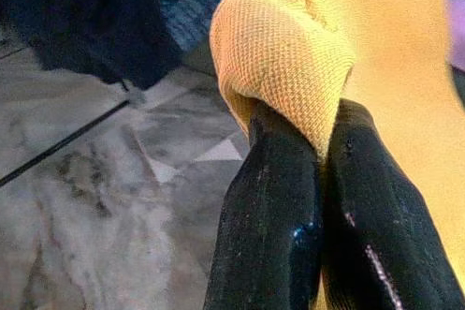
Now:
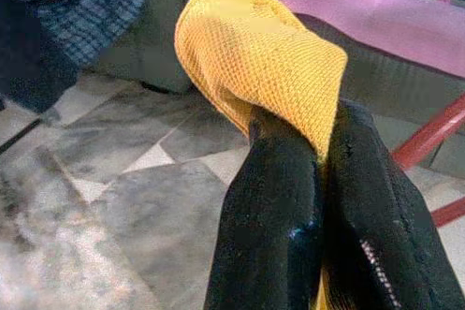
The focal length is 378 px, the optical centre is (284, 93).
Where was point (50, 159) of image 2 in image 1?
[132, 138]
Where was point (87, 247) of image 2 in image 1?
[155, 224]
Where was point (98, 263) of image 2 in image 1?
[163, 241]
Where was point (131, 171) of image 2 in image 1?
[201, 161]
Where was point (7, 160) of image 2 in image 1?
[97, 133]
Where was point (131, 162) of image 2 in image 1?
[202, 152]
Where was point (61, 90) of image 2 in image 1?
[156, 75]
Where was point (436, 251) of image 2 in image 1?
on the gripper
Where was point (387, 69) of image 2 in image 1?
out of view
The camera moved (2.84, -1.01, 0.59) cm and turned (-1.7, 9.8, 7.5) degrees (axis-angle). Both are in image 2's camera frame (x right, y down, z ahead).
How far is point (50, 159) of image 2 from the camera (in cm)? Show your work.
Same point in image 1: (132, 138)
Lens distortion: small
With the camera's turn undone = (132, 138) rotated by (1.7, -9.8, -7.5) degrees = (59, 156)
Shift in x = 59 - 50 = 9 px, too small to triangulate
Depth ≈ 108.0 cm
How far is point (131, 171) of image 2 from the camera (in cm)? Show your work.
Same point in image 1: (201, 161)
Lens distortion: small
With the camera's turn undone = (201, 161) rotated by (1.7, -9.8, -7.5) degrees = (140, 168)
Shift in x = 140 - 131 = 9 px, too small to triangulate
Depth ≈ 106.1 cm
